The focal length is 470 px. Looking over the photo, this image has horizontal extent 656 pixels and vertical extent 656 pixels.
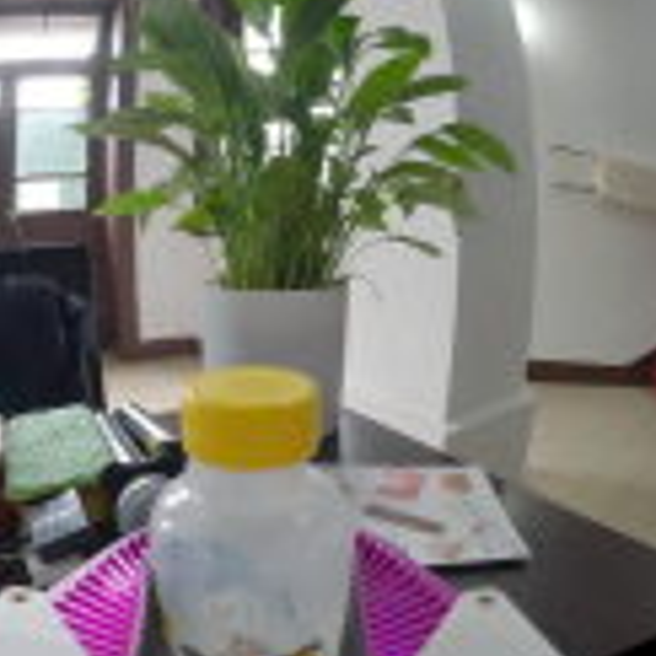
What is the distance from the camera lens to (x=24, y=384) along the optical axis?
0.668m

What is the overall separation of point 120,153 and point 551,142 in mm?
2942

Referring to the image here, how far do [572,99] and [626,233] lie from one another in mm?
964

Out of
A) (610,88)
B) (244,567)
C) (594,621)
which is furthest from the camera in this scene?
(610,88)

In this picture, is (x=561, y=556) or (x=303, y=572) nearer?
(x=303, y=572)

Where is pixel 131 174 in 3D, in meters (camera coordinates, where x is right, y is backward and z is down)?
(-1.333, -2.965, -1.092)

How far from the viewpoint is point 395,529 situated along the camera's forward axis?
1.063 ft

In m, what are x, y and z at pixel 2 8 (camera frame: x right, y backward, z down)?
(-2.256, -2.211, -2.464)

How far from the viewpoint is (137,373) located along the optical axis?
2.972m

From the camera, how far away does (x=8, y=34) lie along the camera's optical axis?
2334mm

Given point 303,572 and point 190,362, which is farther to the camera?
point 190,362

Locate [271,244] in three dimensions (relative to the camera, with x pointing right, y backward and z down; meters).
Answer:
(-0.054, -0.459, -0.083)

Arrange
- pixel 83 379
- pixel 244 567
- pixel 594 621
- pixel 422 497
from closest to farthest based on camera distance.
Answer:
pixel 244 567
pixel 594 621
pixel 422 497
pixel 83 379

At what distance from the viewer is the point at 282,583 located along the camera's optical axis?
0.116 metres

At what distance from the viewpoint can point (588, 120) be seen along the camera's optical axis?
2606 mm

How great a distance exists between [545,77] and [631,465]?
2464 millimetres

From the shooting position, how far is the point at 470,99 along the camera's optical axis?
109.2 centimetres

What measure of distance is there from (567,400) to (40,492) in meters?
2.994

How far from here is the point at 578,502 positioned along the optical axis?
159.7cm

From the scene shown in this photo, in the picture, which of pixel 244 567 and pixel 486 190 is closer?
pixel 244 567

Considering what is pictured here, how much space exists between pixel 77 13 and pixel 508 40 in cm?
319.9

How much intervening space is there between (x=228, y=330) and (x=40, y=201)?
3204 mm

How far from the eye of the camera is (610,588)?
0.243 m
